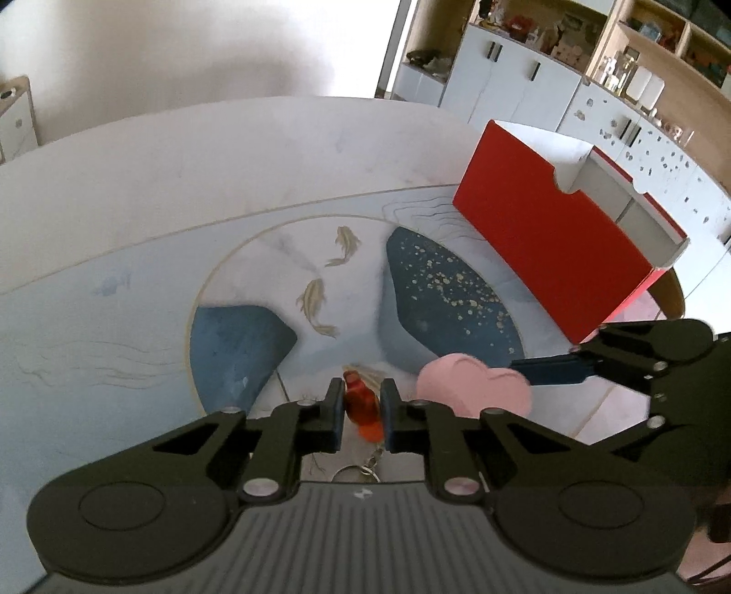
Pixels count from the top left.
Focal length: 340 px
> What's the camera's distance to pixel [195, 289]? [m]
0.213 meters
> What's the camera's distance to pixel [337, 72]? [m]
1.037 meters
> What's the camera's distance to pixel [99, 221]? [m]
0.227 meters
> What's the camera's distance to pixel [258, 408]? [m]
0.176 meters
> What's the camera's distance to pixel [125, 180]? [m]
0.266 meters
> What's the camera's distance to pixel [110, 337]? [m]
0.174 meters
